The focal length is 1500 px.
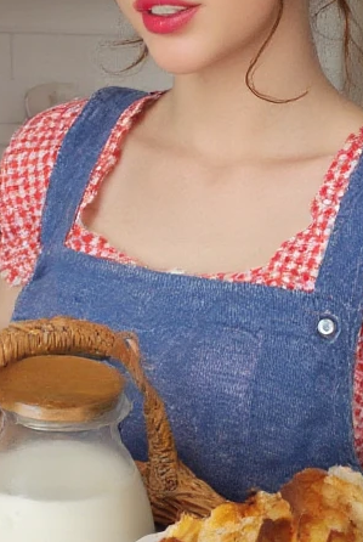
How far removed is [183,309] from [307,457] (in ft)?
0.57

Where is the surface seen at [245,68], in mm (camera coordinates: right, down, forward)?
(62, -196, 1444)

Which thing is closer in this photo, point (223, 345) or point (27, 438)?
point (27, 438)

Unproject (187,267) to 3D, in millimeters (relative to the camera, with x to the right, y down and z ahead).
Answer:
(6, -3, 1416)

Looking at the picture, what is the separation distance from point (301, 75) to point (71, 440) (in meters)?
0.60

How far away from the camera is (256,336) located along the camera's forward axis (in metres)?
1.34

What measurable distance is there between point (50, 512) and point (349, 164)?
56 centimetres

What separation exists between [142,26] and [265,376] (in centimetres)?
33

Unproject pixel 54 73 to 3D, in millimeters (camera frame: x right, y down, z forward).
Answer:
(-266, -412, 3112)

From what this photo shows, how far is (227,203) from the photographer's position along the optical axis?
1.44 m

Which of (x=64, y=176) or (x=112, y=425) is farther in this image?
(x=64, y=176)

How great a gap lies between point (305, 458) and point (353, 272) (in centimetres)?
18

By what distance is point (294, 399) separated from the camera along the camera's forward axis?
53.0 inches

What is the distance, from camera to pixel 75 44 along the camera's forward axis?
10.1 ft

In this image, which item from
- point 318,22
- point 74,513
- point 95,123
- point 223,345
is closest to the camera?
point 74,513

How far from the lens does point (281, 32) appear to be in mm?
1437

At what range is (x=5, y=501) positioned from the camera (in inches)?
37.3

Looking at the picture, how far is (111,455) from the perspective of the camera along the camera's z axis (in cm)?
98

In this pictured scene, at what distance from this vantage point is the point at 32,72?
10.3 ft

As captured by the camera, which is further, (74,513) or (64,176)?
(64,176)

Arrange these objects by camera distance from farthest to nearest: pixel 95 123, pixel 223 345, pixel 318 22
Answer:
pixel 318 22 → pixel 95 123 → pixel 223 345

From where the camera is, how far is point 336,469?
3.29ft

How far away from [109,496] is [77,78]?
86.7 inches
